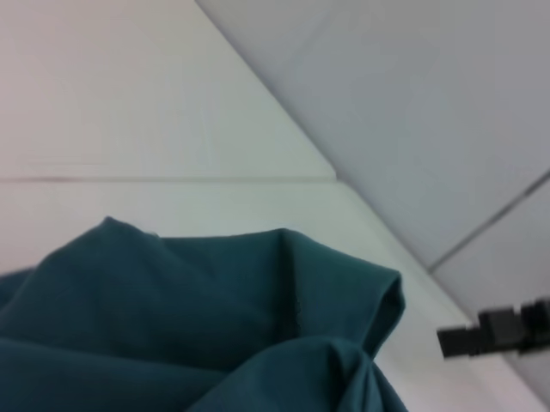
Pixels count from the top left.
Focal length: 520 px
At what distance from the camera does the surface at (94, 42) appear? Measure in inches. Its depth is about 22.0 inches.
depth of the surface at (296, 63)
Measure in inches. 32.0 inches or so.
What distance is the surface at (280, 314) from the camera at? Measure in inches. I'd say 15.0 inches.
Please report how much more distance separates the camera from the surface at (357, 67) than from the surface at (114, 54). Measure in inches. 7.3 inches more distance.
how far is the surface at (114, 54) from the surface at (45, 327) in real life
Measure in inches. About 14.6 inches apart.
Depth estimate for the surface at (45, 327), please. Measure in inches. The camera is 11.2 inches from the surface at (45, 327).
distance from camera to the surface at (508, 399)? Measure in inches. 22.8 inches from the camera.
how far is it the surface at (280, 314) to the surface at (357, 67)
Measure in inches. It comes to 19.0 inches.
